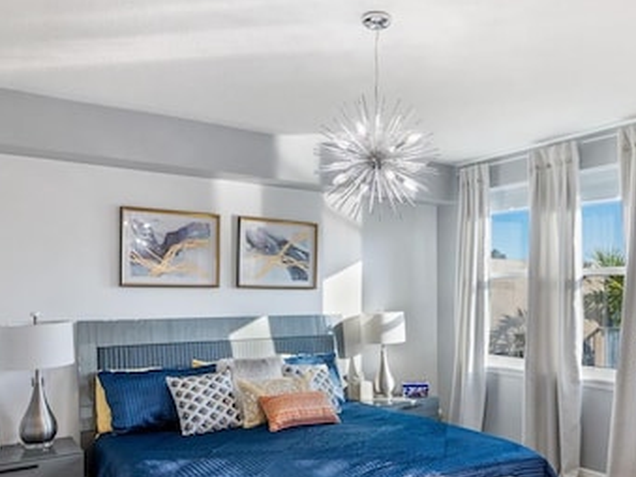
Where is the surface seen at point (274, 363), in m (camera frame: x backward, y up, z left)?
(-4.00, -0.84, 0.28)

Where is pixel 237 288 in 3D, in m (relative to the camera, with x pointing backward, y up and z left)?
(-4.52, -0.38, 0.59)

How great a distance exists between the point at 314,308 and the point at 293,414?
4.55 feet

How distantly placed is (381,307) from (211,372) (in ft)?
5.94

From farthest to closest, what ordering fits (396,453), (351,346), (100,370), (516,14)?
1. (351,346)
2. (100,370)
3. (396,453)
4. (516,14)

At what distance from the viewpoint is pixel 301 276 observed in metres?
4.77

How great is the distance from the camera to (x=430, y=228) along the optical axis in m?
5.57

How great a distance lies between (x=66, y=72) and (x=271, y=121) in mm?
1251

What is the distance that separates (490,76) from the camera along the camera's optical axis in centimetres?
318

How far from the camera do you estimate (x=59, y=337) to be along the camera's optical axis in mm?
3444

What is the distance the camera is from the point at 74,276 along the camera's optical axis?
3966 millimetres

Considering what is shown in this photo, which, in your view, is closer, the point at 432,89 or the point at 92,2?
the point at 92,2

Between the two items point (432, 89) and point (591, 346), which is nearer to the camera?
point (432, 89)

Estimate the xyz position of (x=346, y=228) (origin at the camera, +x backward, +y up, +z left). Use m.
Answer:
(-5.05, 0.08, -0.25)

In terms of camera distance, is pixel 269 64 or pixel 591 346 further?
pixel 591 346

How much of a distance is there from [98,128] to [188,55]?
1078mm

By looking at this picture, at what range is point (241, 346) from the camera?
14.4 ft

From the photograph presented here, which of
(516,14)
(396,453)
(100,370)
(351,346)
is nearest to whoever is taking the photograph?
(516,14)

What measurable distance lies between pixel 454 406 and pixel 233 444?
2.60 m

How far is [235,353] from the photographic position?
4.35 m

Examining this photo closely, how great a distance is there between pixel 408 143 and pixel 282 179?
1.86 m

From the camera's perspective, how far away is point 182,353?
415 centimetres

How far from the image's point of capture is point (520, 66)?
3.04 metres
